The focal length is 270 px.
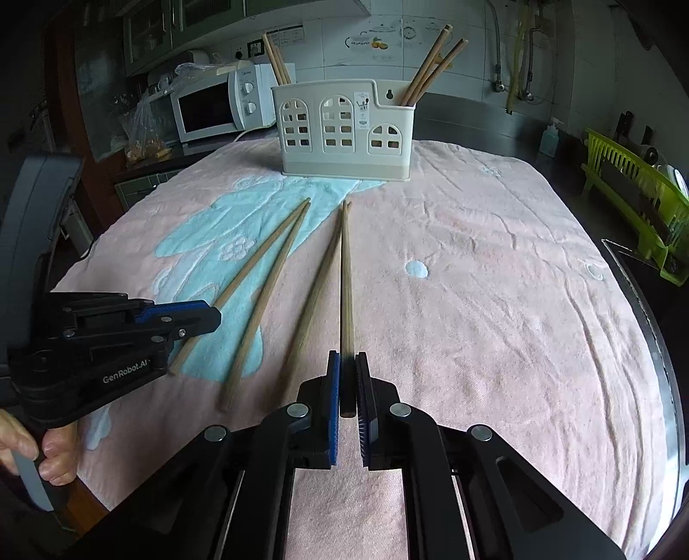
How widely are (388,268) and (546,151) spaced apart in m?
0.985

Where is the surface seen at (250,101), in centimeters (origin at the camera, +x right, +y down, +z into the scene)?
(-30.8, -63.4, 66.6)

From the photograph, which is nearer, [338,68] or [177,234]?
[177,234]

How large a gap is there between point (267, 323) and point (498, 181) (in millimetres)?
412

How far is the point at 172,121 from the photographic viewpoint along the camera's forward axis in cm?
84.2

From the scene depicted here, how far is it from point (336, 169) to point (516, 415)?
13.84 inches

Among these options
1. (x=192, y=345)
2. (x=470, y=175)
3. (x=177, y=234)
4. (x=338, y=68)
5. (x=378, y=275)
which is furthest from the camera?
(x=338, y=68)

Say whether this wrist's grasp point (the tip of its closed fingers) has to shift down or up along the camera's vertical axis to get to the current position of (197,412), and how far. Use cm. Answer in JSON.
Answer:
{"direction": "down", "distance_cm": 3.7}

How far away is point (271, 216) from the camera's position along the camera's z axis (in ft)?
0.925

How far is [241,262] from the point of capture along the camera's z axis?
0.231 m

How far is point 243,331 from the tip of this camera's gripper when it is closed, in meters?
0.088

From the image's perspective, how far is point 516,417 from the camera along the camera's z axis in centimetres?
12.2

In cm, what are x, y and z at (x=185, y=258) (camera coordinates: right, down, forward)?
(-16.6, -3.7, 24.2)

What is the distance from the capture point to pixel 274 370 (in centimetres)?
15.6

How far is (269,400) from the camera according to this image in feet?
0.467

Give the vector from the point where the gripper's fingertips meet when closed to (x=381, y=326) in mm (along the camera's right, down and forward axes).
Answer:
(24, -14, 47)

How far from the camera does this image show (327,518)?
95 millimetres

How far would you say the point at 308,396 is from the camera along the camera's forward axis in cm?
8.8

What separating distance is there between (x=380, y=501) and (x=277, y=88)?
43.0cm

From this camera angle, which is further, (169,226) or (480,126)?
(480,126)

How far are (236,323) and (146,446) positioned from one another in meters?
0.114

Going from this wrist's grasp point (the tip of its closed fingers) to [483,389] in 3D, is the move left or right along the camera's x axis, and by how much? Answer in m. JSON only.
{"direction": "right", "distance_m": 0.084}

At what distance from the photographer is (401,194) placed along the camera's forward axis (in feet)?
1.009

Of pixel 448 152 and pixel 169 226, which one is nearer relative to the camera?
pixel 169 226

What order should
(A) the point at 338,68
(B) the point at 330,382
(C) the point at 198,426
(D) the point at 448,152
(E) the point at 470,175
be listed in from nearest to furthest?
(B) the point at 330,382, (C) the point at 198,426, (E) the point at 470,175, (D) the point at 448,152, (A) the point at 338,68

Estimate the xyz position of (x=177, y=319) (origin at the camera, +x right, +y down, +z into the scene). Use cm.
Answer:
(-10.2, 1.6, 13.9)

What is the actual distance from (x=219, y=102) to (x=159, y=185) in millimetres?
513
